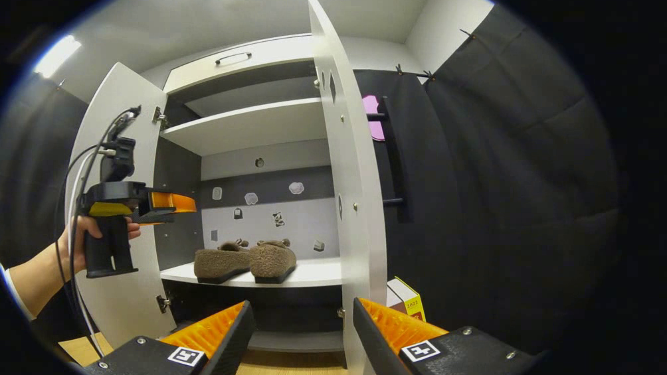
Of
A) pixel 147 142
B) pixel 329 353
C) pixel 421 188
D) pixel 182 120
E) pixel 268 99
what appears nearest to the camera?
pixel 147 142

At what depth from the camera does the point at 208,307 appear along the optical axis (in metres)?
0.509

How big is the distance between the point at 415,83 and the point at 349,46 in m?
0.937

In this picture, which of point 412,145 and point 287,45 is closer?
point 287,45

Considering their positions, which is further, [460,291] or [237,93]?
[460,291]

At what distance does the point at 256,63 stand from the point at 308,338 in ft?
2.710

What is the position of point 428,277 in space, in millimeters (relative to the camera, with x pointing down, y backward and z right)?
(390, -712, 396)

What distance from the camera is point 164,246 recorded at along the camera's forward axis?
1.346ft

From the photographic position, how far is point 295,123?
570mm

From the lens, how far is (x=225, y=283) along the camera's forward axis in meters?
0.359

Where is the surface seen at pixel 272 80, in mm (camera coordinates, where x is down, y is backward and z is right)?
(-362, -531, -164)

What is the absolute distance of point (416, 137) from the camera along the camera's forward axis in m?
0.841

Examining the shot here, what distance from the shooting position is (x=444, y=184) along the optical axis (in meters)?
0.797

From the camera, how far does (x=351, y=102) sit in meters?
0.173

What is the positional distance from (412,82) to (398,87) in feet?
0.366

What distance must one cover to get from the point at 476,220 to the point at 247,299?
3.069 ft

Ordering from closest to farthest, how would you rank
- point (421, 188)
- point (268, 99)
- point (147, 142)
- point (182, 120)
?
point (147, 142) < point (182, 120) < point (268, 99) < point (421, 188)

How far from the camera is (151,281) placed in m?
0.316

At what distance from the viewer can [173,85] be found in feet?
1.403

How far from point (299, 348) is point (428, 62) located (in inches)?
79.18

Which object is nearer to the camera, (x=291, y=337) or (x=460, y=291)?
(x=291, y=337)

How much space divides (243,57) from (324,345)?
885mm

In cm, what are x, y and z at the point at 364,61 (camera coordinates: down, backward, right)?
(-111.3, -136.7, 28.7)
